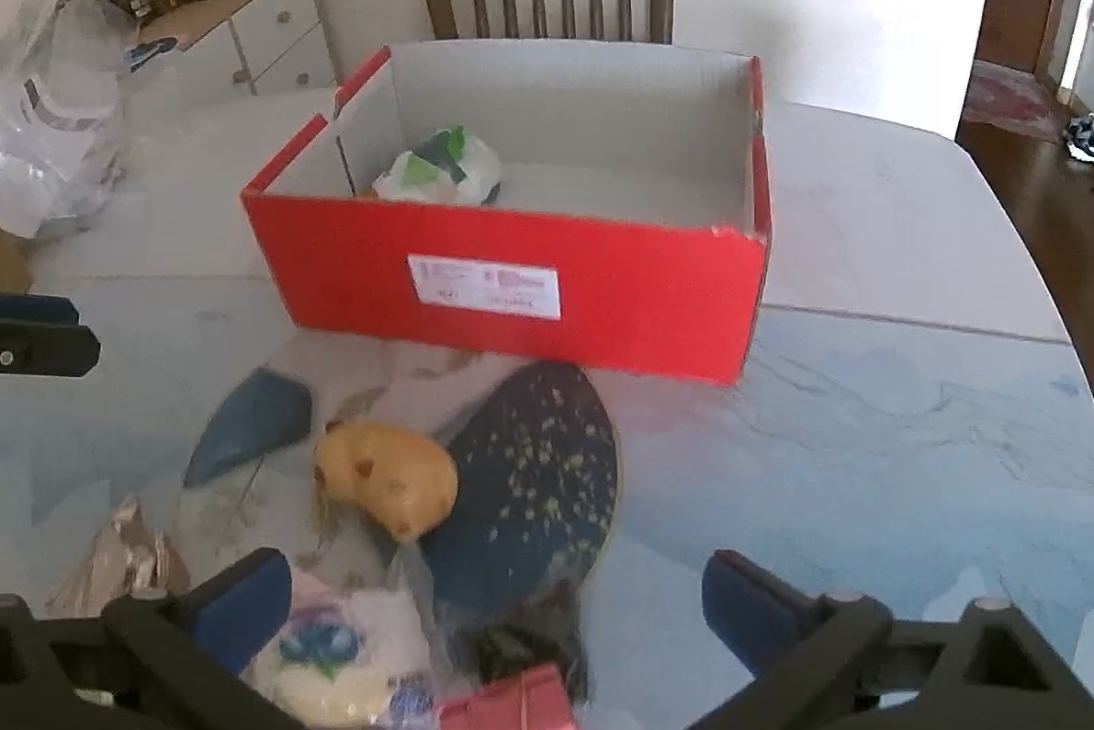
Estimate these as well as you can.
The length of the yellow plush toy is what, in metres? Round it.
0.07
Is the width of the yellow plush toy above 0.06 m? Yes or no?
No.
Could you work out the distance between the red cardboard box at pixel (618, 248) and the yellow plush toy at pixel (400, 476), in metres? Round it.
0.14
